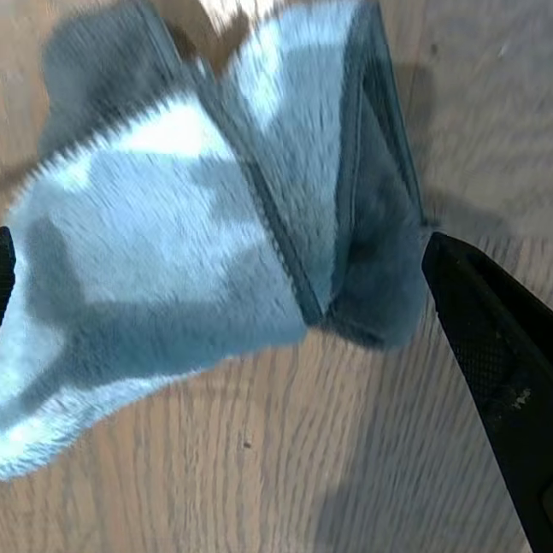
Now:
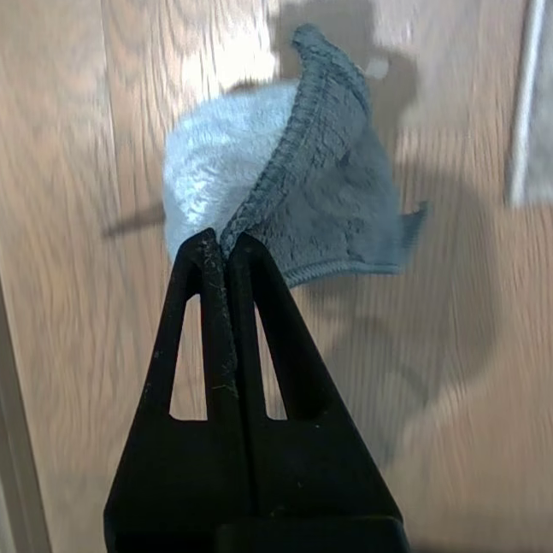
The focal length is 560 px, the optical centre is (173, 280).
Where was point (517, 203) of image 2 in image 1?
out of view
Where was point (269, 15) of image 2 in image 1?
out of view
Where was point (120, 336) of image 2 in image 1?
[71, 480]
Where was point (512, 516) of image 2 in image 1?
out of view
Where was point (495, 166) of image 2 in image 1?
out of view
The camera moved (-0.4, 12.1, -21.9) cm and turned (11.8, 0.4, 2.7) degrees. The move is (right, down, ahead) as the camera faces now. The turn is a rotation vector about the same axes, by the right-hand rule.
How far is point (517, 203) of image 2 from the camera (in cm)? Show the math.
Match in image 1: out of view, so can't triangulate
Depth ≈ 39.2 cm
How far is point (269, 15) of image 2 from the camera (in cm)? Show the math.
Match in image 1: out of view, so can't triangulate
Depth ≈ 38.0 cm
